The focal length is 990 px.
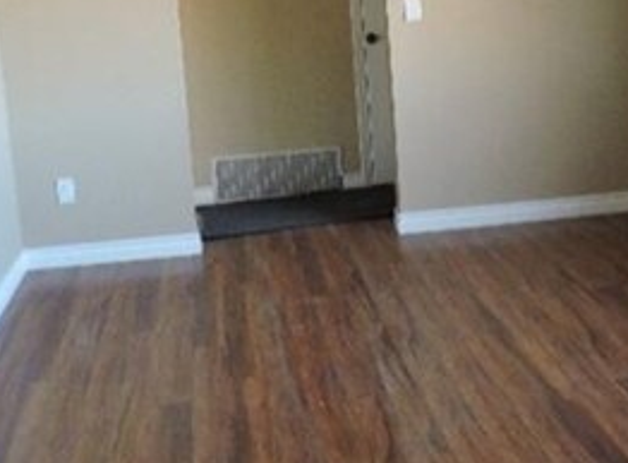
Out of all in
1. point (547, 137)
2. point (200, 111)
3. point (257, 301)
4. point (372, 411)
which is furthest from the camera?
point (200, 111)

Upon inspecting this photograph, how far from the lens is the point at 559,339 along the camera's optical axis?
366 centimetres

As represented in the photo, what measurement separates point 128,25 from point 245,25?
1.35 m

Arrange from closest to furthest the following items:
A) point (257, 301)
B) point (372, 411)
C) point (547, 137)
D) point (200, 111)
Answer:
1. point (372, 411)
2. point (257, 301)
3. point (547, 137)
4. point (200, 111)

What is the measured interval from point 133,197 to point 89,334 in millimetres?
1080

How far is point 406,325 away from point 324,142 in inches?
97.1

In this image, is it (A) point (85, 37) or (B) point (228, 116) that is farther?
(B) point (228, 116)

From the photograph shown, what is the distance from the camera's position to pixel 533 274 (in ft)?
14.4

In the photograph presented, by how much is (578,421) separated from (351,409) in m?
0.70

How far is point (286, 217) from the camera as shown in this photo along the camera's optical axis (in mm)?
5635

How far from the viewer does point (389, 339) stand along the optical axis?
3781 millimetres

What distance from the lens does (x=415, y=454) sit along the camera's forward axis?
292 cm

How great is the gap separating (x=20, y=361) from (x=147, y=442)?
947mm

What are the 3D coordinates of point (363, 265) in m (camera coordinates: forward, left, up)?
(4.69, -0.23, -0.15)

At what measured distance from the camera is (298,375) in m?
3.52

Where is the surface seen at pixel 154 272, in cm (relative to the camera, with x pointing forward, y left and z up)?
(482, 77, -19)

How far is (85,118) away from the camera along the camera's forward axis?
4.83 metres

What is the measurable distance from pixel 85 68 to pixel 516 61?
216 cm

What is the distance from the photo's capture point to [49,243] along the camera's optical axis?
16.4 ft

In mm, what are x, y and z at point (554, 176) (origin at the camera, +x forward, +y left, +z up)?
(5175, -1264, 294)

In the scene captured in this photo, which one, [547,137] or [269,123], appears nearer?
[547,137]

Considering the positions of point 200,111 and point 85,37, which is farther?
point 200,111

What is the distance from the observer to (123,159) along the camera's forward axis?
4900 millimetres
